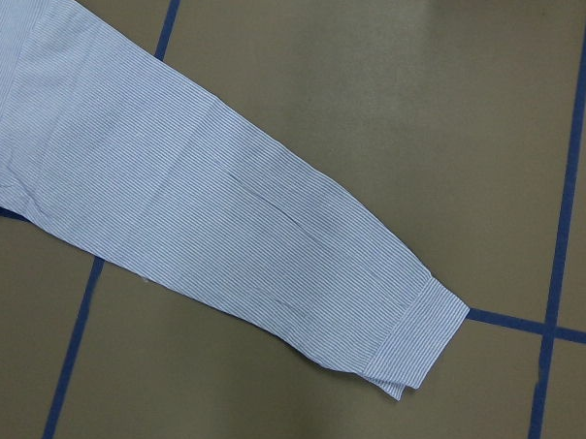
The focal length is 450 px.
The camera is separated from the spot at pixel (217, 336) by 39.5 centimeters.
The camera is separated from the spot at pixel (322, 22) by 43.8 centimeters.
The camera is separated from the spot at pixel (257, 15) by 44.3 centimeters.
